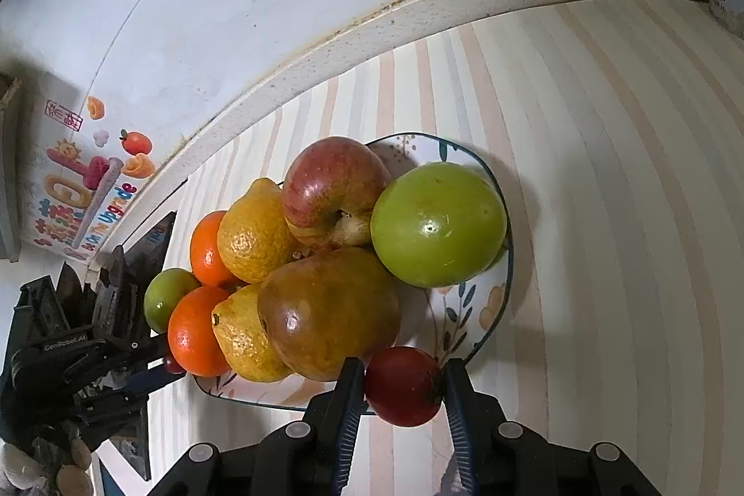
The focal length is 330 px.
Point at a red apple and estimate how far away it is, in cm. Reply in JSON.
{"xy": [333, 188], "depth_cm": 14.9}
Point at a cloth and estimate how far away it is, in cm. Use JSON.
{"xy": [644, 242], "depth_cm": 13.3}
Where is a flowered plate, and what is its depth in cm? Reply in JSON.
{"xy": [471, 305], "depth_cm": 15.1}
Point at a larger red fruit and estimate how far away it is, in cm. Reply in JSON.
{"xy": [405, 386], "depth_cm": 11.0}
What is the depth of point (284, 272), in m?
0.13
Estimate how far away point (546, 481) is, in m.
0.06
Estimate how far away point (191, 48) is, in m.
0.23
